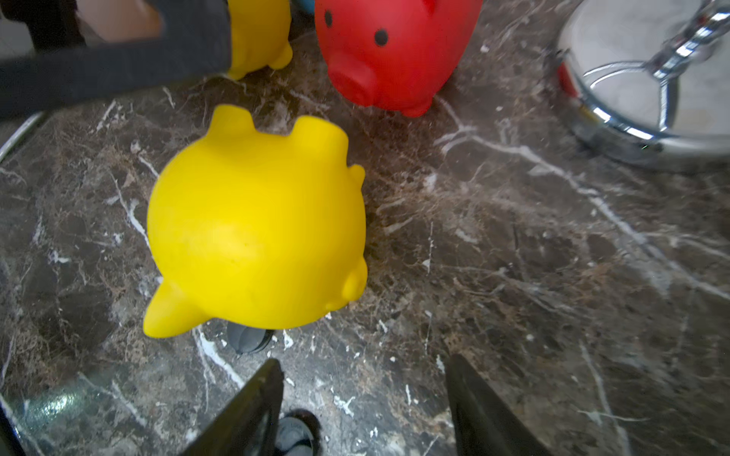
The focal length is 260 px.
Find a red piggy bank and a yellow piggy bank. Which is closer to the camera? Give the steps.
Red piggy bank: at (394, 45), depth ≈ 14.5 cm
Yellow piggy bank: at (257, 211), depth ≈ 10.4 cm
Depths: 10.4 < 14.5
Closer: yellow piggy bank
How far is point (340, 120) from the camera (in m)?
0.23
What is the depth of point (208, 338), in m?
0.20
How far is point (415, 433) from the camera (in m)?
0.16
